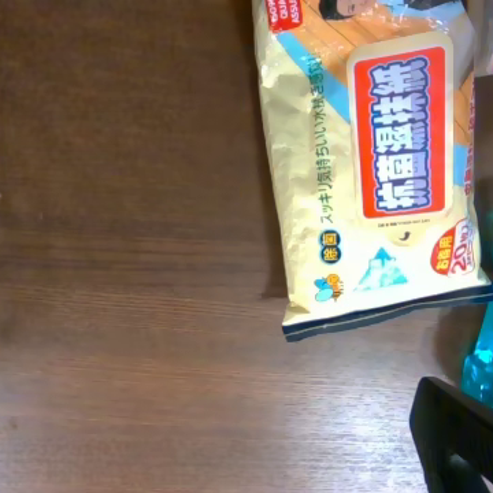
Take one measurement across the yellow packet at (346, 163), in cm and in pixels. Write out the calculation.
Real size ≈ 10.7 cm
Edges: (271, 170), (472, 154)
Apparent size = √((472 - 271)² + (170 - 154)²) = 202 px
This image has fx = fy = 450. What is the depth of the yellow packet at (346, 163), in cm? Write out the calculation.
Distance = focal length × real size / apparent size = 450 × 10.7 / 202 = 23.8 cm
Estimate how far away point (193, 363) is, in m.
0.302
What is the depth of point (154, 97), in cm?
26.1
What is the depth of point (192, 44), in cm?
25.5
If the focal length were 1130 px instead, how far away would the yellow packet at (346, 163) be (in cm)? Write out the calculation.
Distance = focal length × real size / apparent size = 1130 × 10.7 / 202 = 59.9 cm
